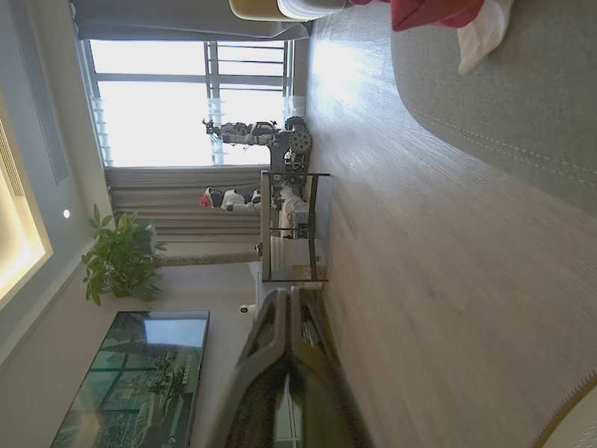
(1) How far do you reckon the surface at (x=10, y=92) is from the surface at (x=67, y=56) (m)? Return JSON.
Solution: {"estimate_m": 0.68}
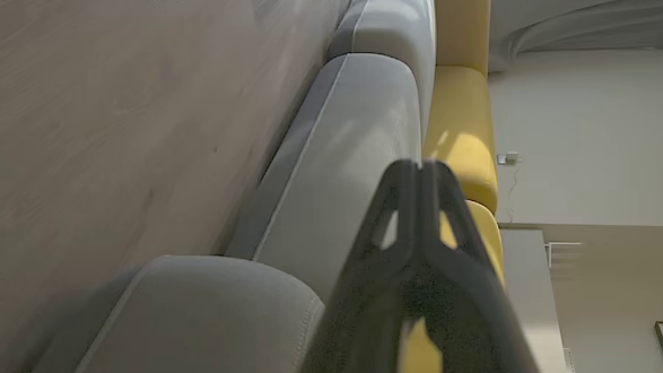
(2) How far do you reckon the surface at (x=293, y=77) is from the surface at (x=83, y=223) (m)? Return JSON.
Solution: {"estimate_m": 0.93}
